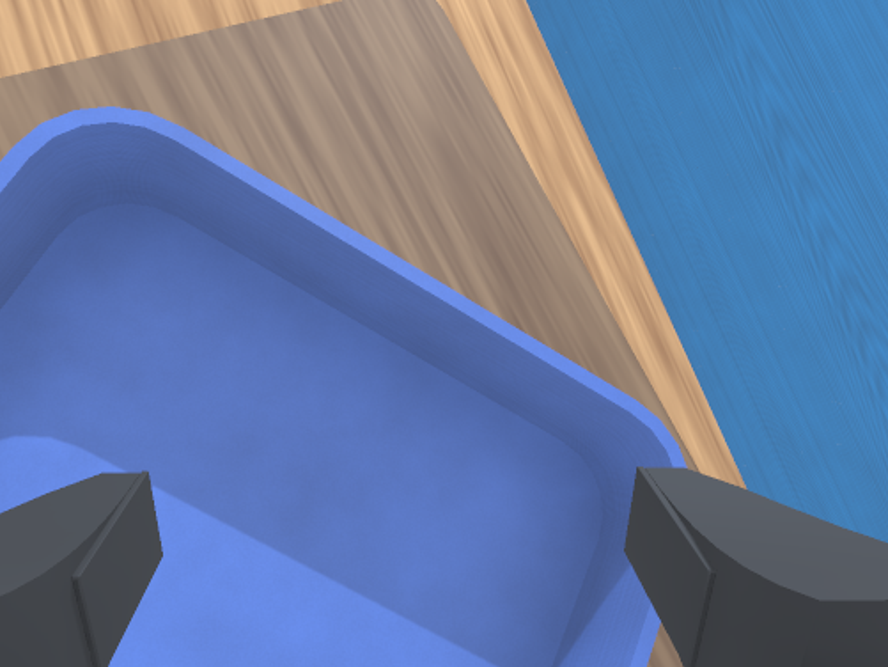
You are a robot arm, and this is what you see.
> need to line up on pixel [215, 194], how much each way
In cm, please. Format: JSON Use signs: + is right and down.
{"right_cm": -5.7, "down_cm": -3.7}
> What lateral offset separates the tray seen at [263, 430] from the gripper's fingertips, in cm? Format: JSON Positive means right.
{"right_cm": -4.5}
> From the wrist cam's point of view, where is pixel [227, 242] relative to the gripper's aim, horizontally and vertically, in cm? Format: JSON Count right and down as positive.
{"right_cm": -5.9, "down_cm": -1.8}
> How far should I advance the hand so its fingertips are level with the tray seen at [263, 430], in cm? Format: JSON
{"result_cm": 11.9}
